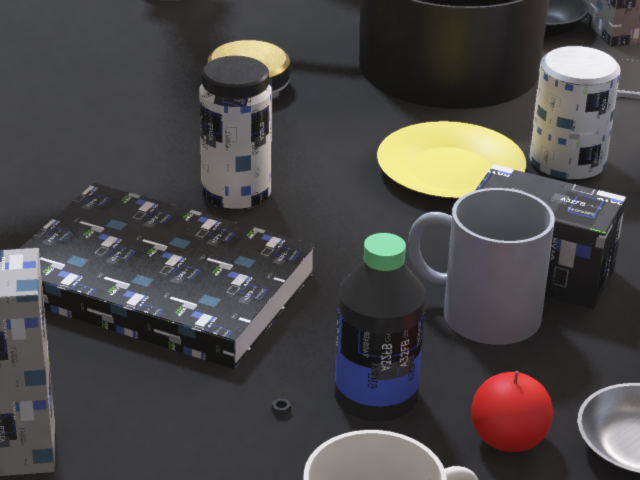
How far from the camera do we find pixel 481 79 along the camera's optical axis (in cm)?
155.8

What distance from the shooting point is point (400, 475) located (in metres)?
0.992

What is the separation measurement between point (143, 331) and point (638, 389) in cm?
39.3

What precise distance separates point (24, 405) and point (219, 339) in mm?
188

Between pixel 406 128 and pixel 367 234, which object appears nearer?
pixel 367 234

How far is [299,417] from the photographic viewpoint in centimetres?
116.3

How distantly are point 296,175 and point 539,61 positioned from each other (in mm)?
327

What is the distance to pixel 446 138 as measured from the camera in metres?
1.505

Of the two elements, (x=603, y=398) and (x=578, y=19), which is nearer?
(x=603, y=398)

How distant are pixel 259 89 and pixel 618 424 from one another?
0.429 metres

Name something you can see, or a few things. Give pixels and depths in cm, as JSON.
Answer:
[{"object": "plate", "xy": [446, 157], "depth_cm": 148.4}, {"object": "can", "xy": [574, 113], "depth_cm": 141.6}]

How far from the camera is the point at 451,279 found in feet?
4.075

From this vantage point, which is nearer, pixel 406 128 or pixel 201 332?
pixel 201 332

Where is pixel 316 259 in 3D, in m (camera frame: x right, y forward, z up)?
(-0.003, 1.340, -0.017)

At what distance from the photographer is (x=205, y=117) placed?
1.357 metres

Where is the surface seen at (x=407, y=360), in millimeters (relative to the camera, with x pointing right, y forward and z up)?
(65, 1137, -90)

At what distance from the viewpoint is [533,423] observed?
110.5cm

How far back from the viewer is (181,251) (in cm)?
129.5
